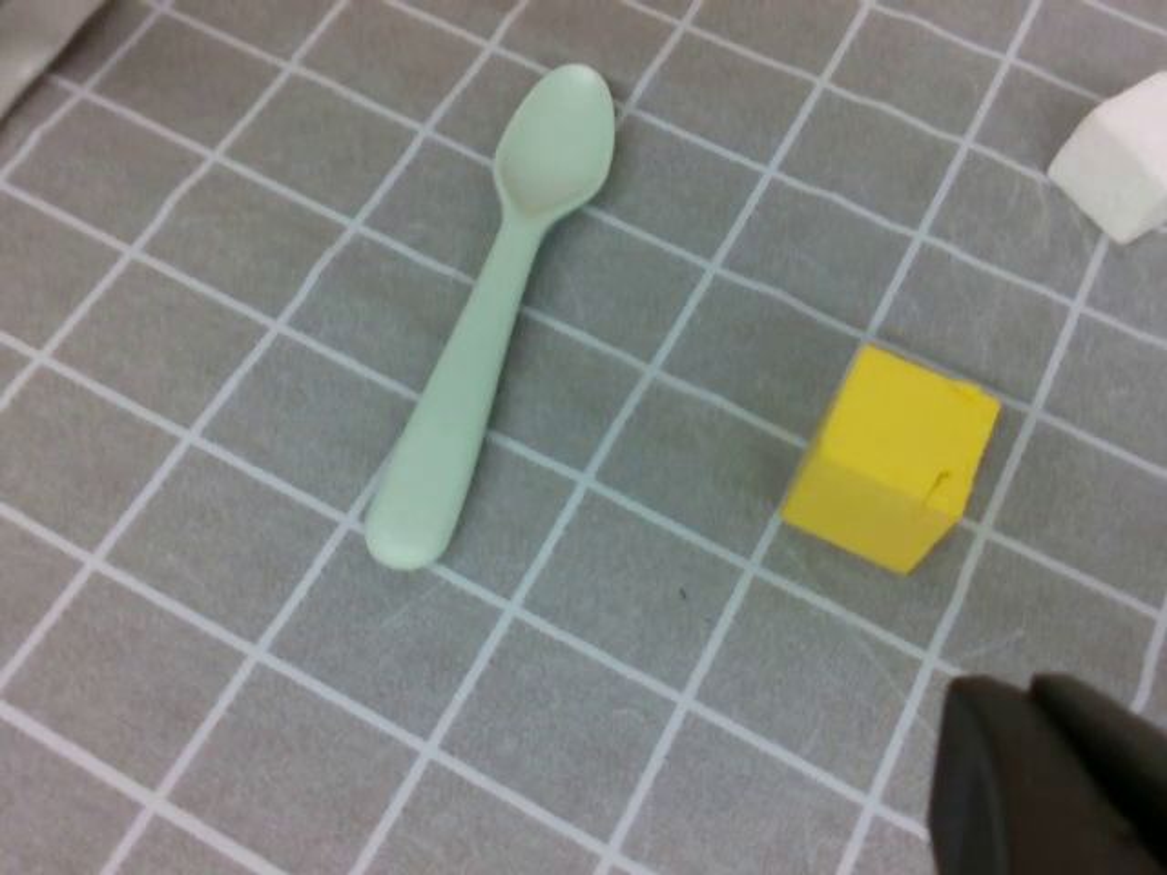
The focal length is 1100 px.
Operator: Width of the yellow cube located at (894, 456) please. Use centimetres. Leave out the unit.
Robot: 4
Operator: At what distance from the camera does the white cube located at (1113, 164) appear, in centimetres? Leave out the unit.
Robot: 32
